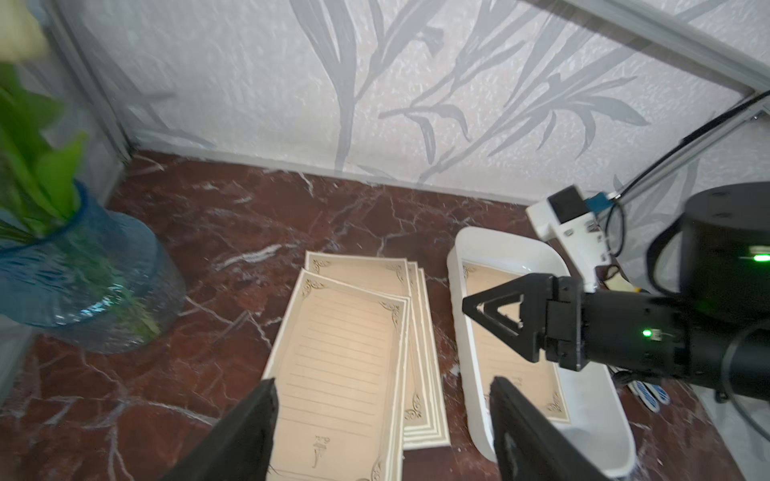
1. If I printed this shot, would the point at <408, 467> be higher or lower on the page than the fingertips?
lower
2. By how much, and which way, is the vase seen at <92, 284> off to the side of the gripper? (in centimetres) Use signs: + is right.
-26.4
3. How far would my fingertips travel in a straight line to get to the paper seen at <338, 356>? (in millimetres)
327
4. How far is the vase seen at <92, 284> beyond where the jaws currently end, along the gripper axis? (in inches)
5.4
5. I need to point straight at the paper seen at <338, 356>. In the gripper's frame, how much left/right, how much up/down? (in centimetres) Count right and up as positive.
-6.6, -23.5
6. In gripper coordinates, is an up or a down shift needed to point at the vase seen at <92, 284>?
down
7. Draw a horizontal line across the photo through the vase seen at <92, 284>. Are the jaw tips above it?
no
